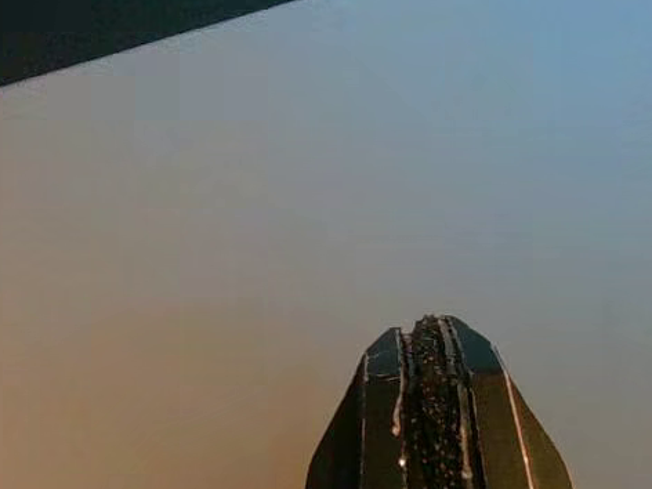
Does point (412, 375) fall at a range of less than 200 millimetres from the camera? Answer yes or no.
Yes.
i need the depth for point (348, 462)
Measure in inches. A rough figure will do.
3 inches.
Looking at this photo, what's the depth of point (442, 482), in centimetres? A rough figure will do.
6 centimetres.
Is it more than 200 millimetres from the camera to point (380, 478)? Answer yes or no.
No.
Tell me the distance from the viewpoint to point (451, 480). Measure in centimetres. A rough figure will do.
6 centimetres.
